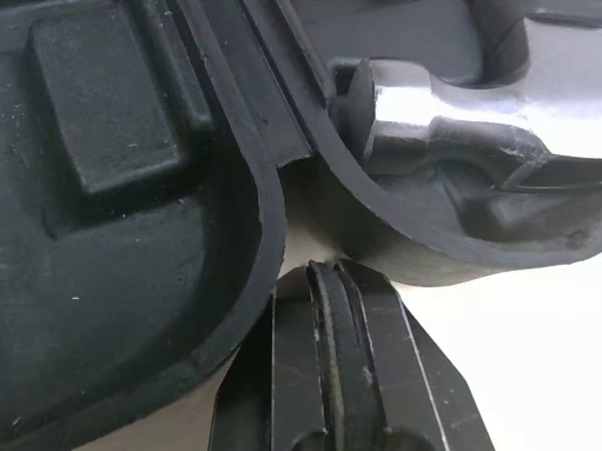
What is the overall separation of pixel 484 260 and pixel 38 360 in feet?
0.270

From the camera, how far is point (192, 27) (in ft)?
0.285

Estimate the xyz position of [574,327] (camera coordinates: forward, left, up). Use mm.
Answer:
(106, -63, -24)

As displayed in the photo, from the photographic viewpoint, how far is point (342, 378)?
0.061 meters

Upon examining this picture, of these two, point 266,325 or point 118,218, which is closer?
point 266,325

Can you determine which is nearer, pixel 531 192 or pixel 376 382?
pixel 376 382

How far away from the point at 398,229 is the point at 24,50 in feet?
0.304

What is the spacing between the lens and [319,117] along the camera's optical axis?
85mm

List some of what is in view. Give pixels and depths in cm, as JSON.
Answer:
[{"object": "hammer", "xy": [487, 119], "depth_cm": 8.6}]

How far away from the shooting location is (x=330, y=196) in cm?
9.0

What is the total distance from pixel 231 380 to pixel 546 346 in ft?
0.253

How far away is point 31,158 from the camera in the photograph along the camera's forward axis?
3.80 inches

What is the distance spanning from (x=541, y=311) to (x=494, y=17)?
69mm

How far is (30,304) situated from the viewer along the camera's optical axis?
8.8 cm

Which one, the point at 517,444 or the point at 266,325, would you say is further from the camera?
the point at 517,444

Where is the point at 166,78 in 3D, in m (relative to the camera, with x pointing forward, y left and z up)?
(0.089, 0.026, 0.028)

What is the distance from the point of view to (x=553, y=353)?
10.4cm

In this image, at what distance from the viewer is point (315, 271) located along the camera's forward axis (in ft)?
0.267
